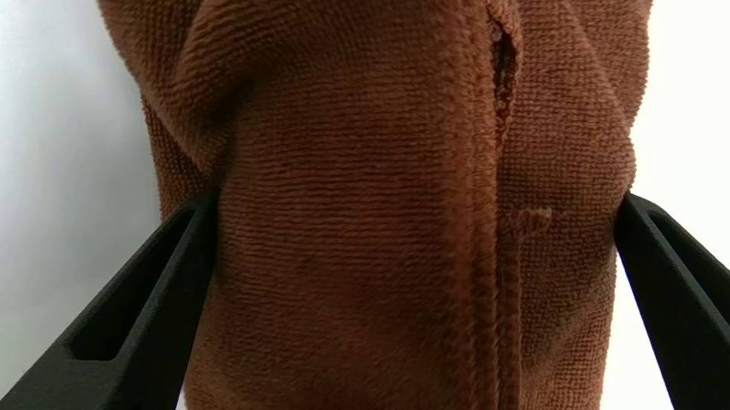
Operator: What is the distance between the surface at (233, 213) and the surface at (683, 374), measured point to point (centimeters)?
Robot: 9.6 centimeters
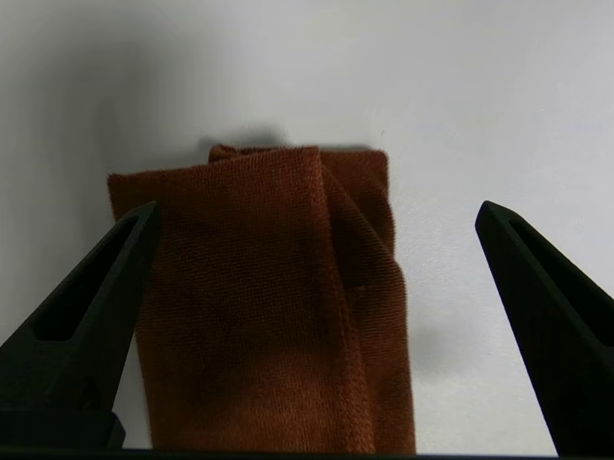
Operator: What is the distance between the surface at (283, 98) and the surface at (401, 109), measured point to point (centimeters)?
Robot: 5.4 centimeters
